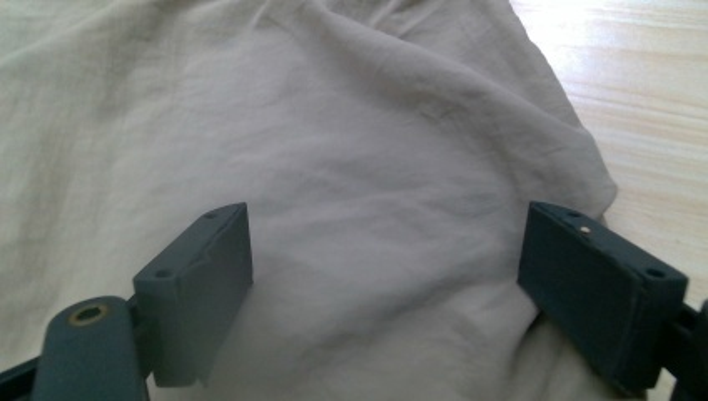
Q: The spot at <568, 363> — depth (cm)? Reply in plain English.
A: The estimated depth of the spot at <568, 363> from the camera is 8.2 cm.
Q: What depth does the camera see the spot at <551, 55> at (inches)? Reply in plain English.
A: From where the picture was taken, the spot at <551, 55> is about 5.6 in away.
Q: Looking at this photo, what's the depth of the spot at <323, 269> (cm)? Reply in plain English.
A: The spot at <323, 269> appears at a camera distance of 10.0 cm.
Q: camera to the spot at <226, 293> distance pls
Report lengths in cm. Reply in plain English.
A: The estimated depth of the spot at <226, 293> from the camera is 8.3 cm.
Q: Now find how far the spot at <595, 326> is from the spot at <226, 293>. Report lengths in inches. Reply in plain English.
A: The real-world distance between the spot at <226, 293> and the spot at <595, 326> is approximately 3.1 in.
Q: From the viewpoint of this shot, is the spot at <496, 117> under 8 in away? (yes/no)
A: yes
